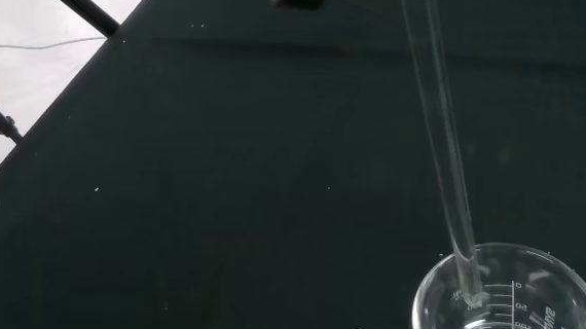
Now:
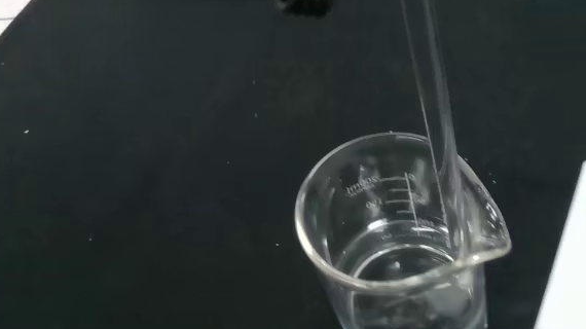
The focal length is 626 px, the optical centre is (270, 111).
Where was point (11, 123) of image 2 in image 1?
[81, 180]
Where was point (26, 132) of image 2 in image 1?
[96, 190]
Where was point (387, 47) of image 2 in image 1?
[460, 127]
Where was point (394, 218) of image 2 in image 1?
[491, 320]
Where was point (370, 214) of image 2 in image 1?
[470, 315]
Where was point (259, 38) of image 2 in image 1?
[328, 108]
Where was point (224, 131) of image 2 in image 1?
[297, 203]
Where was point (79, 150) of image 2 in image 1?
[150, 213]
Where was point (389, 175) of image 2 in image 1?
[495, 281]
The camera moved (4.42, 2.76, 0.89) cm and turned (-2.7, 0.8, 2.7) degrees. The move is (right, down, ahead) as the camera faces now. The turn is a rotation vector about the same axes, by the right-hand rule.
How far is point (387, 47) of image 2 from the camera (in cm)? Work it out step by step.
In image 1: (460, 127)
Lens distortion: small
Corrected for the turn = (460, 127) rotated by (2.7, -0.8, -2.7) degrees = (450, 89)
Disparity in x = 450 - 387 = 63 px
Pixels from centre = 450 - 270 = 180 px
Depth = (focal length * move right - pixels from centre * move ahead) / disparity = (626 * 4.42 - 180 * 0.89) / 63 = (2766.92 - 160.2) / 63 = 2606.72 / 63 = 41.4 cm
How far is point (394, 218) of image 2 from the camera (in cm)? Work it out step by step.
In image 1: (491, 320)
Lens distortion: small
Corrected for the turn = (491, 320) rotated by (2.7, -0.8, -2.7) degrees = (487, 277)
Disparity in x = 487 - 394 = 93 px
Pixels from centre = 487 - 270 = 217 px
Depth = (focal length * move right - pixels from centre * move ahead) / disparity = (626 * 4.42 - 217 * 0.89) / 93 = (2766.92 - 193.13) / 93 = 2573.79 / 93 = 27.7 cm
